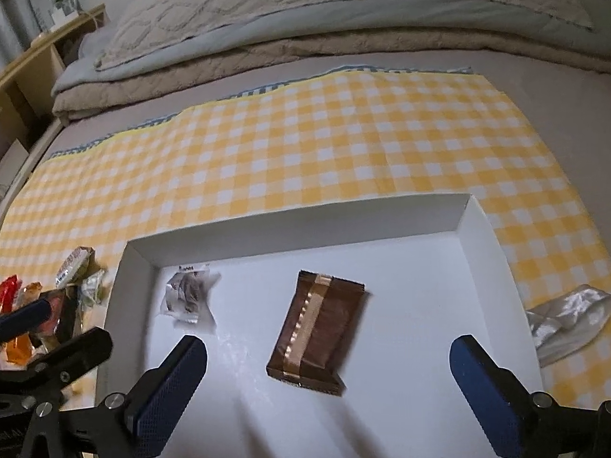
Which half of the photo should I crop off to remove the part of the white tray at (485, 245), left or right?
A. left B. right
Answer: B.
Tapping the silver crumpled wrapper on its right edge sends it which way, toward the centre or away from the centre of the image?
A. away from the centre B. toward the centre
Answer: B.
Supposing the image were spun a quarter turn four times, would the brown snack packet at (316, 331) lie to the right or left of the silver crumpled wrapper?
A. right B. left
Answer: B.
